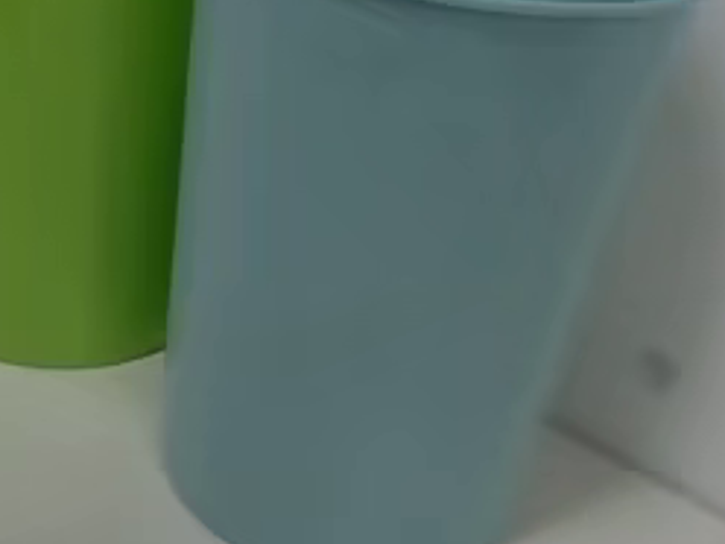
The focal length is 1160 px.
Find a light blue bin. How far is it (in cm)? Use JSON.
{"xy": [404, 156], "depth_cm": 33.2}
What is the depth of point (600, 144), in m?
0.341
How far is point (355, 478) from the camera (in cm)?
39.8
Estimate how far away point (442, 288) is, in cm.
35.6
